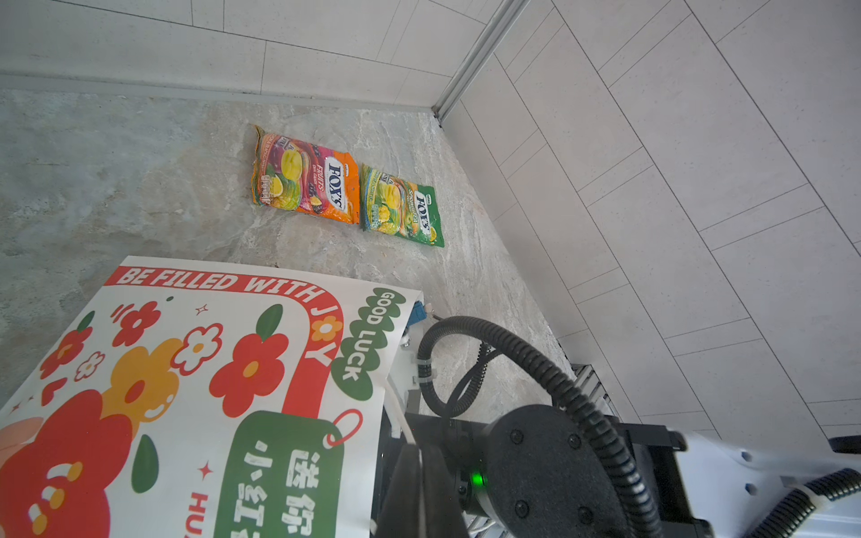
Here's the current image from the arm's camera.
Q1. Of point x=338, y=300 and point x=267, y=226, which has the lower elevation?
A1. Point x=267, y=226 is lower.

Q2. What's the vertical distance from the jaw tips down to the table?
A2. The drop is 12.7 inches.

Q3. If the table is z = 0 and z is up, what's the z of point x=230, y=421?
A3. It's 9.0 inches up.

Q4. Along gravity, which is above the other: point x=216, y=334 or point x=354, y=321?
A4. It's point x=354, y=321.

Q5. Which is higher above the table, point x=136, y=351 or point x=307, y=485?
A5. Point x=307, y=485 is higher.

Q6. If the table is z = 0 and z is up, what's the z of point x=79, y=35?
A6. Its height is 1.6 inches.

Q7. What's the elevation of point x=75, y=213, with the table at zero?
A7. Its height is 0.0 inches.

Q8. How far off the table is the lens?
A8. The camera is at 16.3 inches.

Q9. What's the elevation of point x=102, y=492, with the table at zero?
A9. Its height is 7.8 inches.

